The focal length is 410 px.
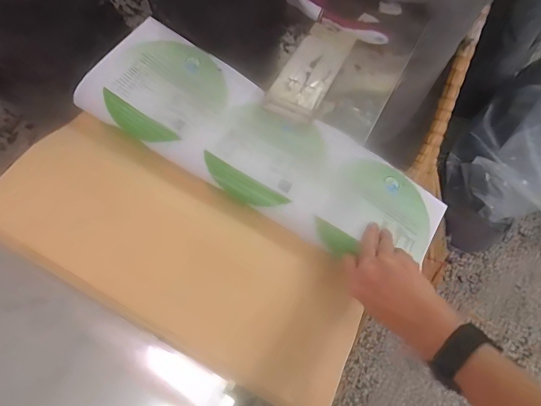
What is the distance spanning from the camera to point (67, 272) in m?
0.459

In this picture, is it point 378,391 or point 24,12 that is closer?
point 24,12

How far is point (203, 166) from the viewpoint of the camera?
499mm

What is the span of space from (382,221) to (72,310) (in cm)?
37.5

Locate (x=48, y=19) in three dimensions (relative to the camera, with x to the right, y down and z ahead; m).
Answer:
(-0.268, -0.221, 0.491)

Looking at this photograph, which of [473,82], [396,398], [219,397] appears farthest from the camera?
[473,82]

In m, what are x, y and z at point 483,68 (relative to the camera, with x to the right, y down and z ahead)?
(0.594, -0.376, 1.136)

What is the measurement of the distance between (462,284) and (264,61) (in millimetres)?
897

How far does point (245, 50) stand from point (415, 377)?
916 mm

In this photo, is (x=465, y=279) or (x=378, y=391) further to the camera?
(x=465, y=279)

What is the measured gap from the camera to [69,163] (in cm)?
48.7

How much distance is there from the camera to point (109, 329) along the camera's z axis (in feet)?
1.461

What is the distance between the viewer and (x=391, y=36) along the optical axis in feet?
2.203

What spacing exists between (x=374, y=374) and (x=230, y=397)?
734 millimetres

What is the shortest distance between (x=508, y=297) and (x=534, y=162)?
390 mm

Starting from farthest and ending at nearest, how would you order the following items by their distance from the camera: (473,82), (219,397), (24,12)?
(473,82), (24,12), (219,397)

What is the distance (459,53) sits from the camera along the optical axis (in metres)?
0.968

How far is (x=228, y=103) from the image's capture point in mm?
539

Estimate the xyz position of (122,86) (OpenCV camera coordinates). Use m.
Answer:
(-0.191, -0.150, 0.525)

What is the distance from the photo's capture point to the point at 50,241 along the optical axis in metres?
0.465

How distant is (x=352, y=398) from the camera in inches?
39.87

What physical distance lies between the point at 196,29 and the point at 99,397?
1.504ft

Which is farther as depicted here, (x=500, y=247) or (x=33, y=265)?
(x=500, y=247)
